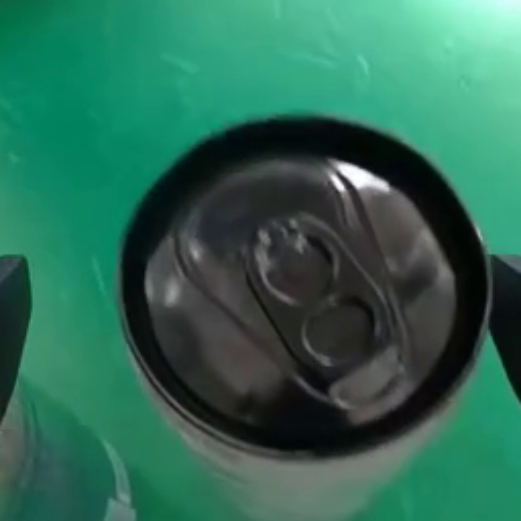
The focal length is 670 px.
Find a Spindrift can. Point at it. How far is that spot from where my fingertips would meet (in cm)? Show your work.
Where the fingertips would meet: pixel (276, 293), depth ≈ 10.9 cm
Spindrift can: pixel (306, 271), depth ≈ 9.5 cm
Forward = object depth − fingertip depth = 9.5 − 10.9 = -1.4 cm
Right of the fingertips ≈ 0.3 cm
Down from the fingertips ≈ -0.5 cm
Straight-line distance = √(forward² + right² + down²) = √((-1.4)² + 0.3² + (-0.5)²) = 1.5 cm
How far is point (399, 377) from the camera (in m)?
0.09
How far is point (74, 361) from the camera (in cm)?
25.6
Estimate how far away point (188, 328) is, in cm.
9.6
